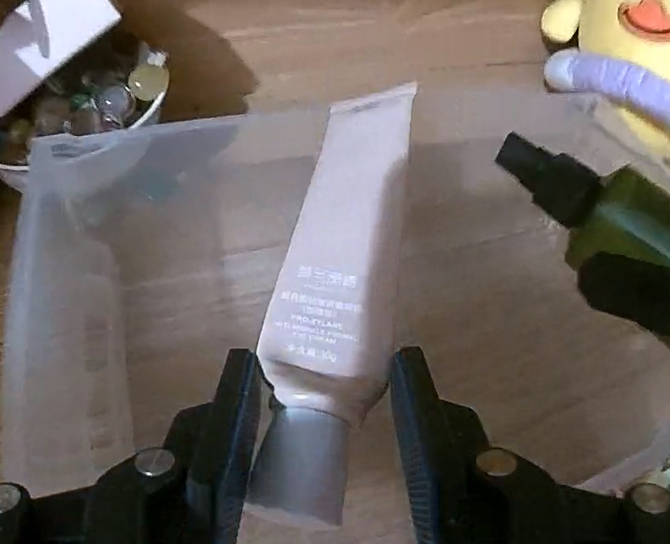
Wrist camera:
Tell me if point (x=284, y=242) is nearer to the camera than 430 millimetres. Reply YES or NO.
YES
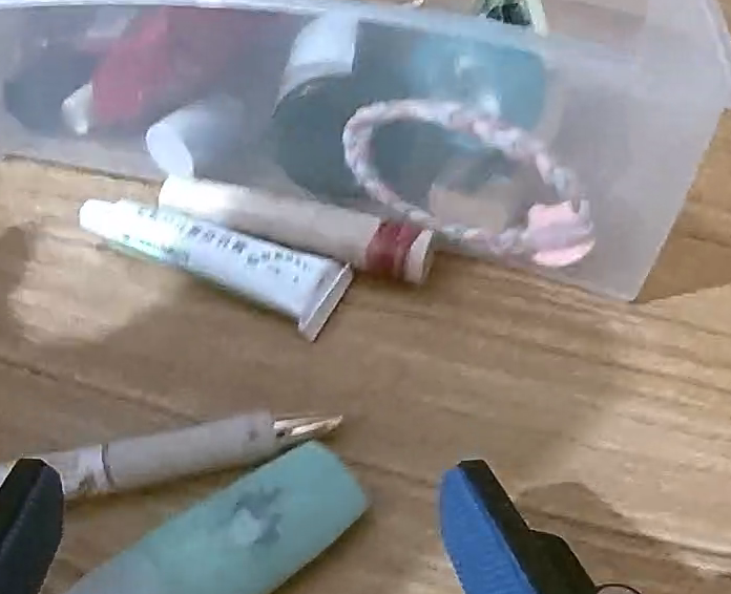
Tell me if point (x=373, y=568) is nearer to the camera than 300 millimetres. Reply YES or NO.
YES
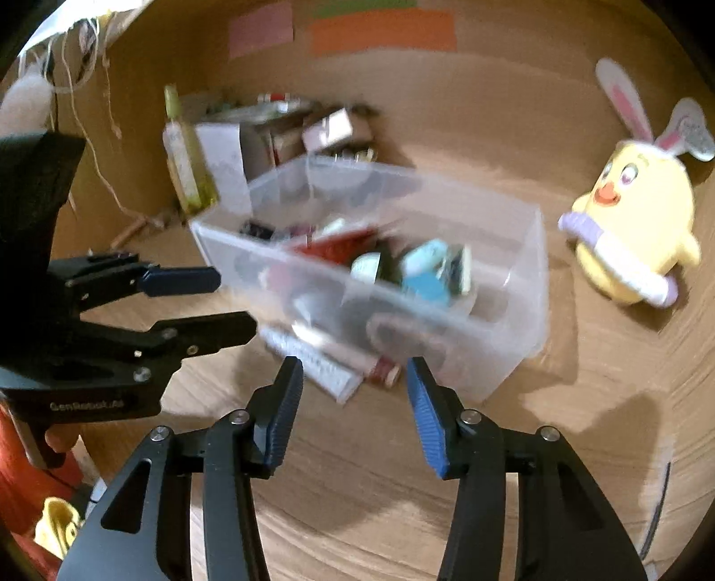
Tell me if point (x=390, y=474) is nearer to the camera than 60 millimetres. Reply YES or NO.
NO
